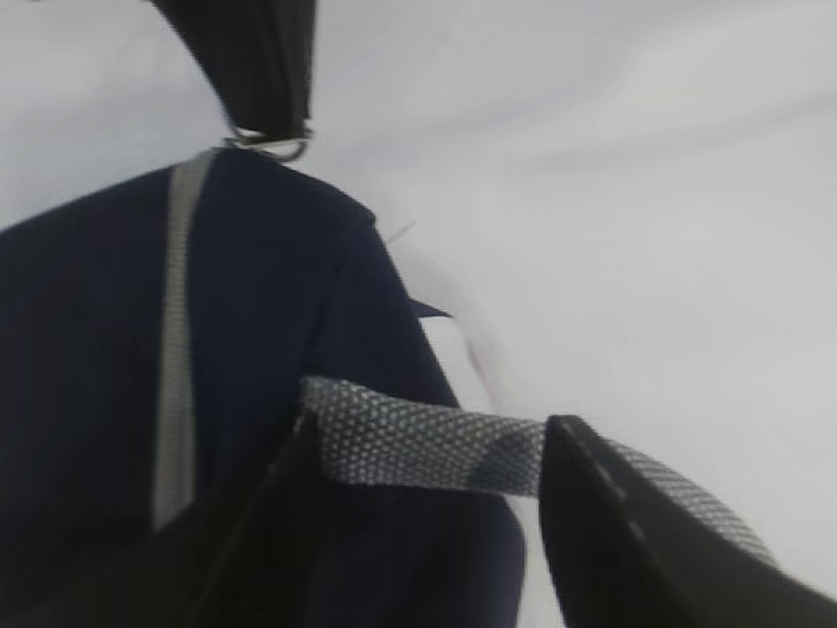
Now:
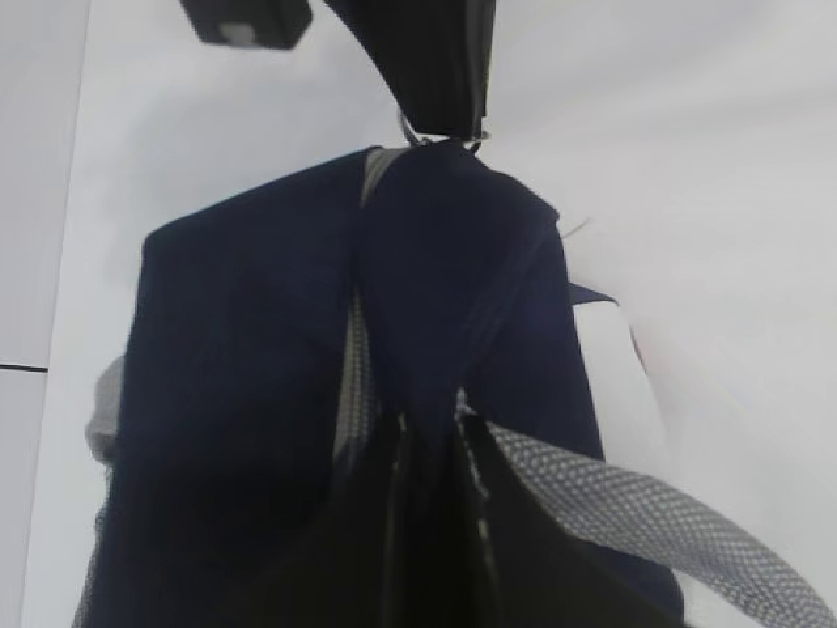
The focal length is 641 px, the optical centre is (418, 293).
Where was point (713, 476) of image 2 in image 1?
hidden
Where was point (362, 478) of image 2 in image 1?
on the gripper
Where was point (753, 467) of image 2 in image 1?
hidden
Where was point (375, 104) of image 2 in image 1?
hidden
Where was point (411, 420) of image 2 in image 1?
on the gripper
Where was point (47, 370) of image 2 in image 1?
out of view
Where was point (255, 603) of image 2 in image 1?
on the gripper
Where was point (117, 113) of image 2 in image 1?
out of view
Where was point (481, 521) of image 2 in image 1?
on the gripper
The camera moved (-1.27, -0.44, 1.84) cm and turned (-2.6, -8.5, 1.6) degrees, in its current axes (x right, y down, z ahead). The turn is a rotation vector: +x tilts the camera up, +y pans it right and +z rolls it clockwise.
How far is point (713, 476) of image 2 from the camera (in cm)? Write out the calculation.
Same point in image 1: hidden, so can't triangulate
Depth by eye ≈ 26.7 cm
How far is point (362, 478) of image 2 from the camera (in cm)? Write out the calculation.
Same point in image 1: it moves with the camera, so can't triangulate
Depth by eye ≈ 9.2 cm
